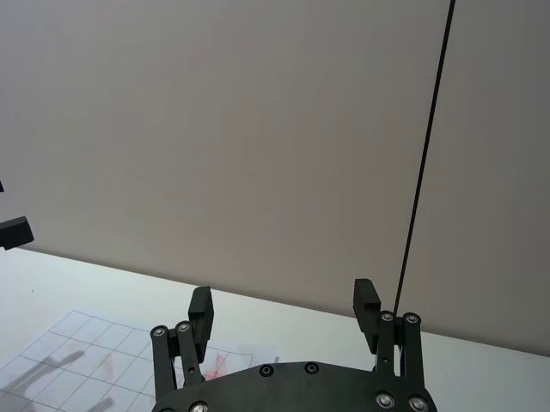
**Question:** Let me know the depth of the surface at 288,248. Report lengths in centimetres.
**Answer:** Around 45 centimetres.

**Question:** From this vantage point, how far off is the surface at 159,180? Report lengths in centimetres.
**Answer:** 47 centimetres or so.

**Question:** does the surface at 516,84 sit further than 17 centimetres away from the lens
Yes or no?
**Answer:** Yes

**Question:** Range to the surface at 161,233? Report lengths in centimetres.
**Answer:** Around 51 centimetres.

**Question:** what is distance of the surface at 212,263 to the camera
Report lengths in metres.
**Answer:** Estimated at 0.50 metres.

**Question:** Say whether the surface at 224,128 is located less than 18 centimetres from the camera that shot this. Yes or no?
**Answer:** No

